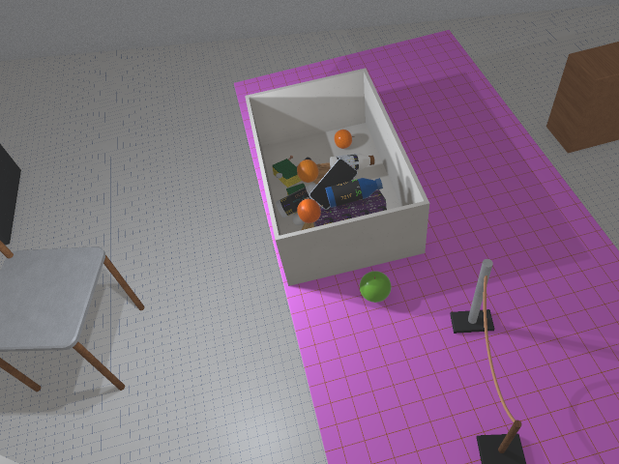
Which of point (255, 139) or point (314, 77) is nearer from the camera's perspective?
point (255, 139)

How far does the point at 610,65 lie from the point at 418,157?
132.7 centimetres

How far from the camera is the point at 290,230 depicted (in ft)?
5.235

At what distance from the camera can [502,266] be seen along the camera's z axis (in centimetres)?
143.6

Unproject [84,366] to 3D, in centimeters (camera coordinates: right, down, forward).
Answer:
(-98.6, 59.2, 229.2)

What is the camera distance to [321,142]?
181.6 cm

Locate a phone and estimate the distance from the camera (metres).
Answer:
(333, 179), 1.458 metres

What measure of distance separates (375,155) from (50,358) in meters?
1.711

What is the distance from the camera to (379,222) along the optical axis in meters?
1.338

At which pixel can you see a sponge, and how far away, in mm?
[286,172], 1652 mm

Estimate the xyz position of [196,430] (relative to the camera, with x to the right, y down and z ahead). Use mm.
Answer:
(-445, 785, 2063)

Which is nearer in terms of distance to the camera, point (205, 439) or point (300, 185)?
point (300, 185)

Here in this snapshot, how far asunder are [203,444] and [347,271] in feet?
3.403

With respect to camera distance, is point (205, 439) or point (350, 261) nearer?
point (350, 261)

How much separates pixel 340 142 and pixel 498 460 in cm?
104.6

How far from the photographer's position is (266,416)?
206.5 cm

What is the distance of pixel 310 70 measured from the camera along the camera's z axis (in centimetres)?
208.1

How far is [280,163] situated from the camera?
168.8 cm

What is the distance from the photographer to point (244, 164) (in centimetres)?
294.3

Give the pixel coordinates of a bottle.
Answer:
[352, 190]
